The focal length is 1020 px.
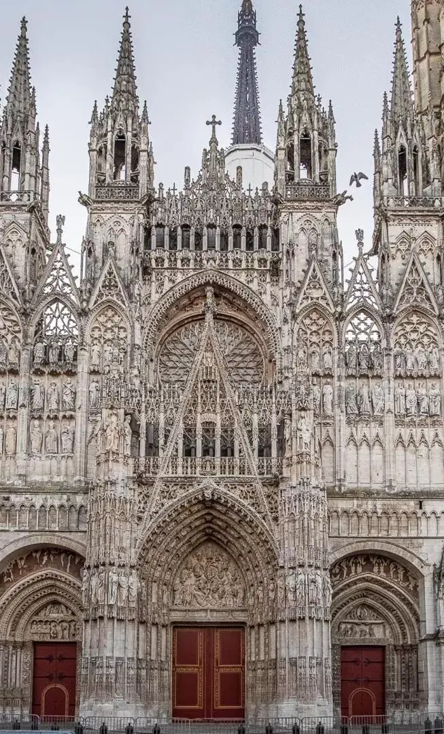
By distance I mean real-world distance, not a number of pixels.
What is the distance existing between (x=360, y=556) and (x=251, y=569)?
11.6 ft

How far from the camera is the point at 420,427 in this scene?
1271 inches

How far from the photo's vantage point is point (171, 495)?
29906 millimetres

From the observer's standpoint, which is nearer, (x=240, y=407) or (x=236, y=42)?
(x=240, y=407)

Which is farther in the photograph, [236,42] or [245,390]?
[236,42]

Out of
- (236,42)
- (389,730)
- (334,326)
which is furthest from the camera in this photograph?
(236,42)

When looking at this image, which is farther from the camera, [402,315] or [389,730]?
[402,315]

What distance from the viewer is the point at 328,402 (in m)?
32.5

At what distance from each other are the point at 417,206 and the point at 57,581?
17.1 meters

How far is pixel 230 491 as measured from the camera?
98.1ft

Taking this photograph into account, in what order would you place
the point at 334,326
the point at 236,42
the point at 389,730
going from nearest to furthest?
the point at 389,730 < the point at 334,326 < the point at 236,42

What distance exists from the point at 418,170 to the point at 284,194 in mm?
4787

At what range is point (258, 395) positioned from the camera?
31.1 metres

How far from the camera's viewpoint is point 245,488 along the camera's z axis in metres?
30.0

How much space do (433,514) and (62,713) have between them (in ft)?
42.0

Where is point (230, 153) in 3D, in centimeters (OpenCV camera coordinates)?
(46, -1099, 5253)

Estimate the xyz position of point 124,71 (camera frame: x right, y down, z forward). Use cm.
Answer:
(-351, -1058, 3647)

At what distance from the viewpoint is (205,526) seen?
30.7 metres

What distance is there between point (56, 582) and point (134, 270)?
10.4 meters

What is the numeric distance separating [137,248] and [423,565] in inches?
538

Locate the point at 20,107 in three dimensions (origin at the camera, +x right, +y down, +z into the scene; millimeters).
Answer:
(-7087, -9103, 35750)

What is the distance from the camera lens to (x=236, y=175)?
37.2 metres

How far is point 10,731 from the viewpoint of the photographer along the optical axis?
2073 centimetres
